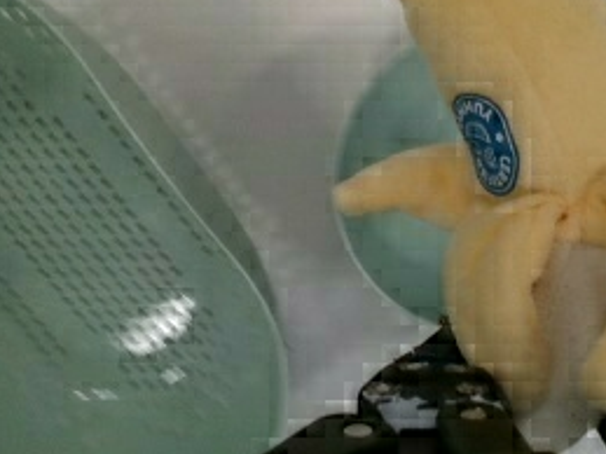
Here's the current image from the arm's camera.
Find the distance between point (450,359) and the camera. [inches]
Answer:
About 5.4 inches
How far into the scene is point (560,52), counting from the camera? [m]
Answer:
About 0.145 meters
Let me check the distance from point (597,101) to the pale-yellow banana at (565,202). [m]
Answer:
About 0.022 meters
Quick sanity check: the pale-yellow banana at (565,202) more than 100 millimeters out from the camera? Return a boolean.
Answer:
True
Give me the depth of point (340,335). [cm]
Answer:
About 35.9 centimeters
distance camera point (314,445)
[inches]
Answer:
About 4.0 inches
